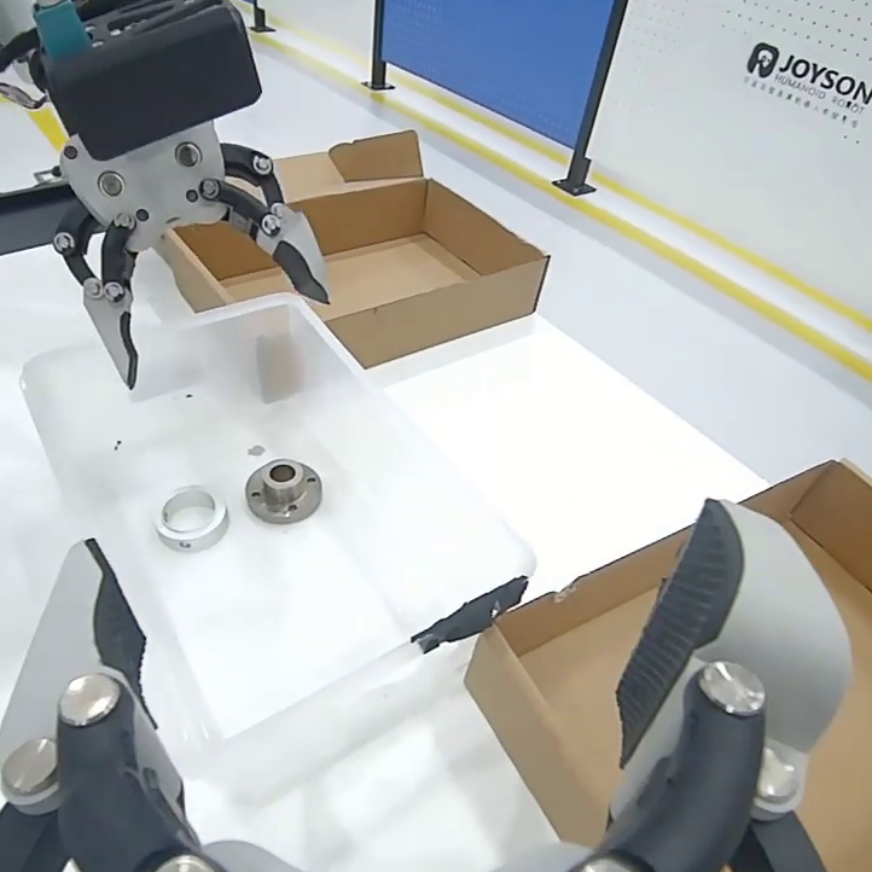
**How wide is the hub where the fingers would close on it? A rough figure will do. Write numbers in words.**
Six centimetres

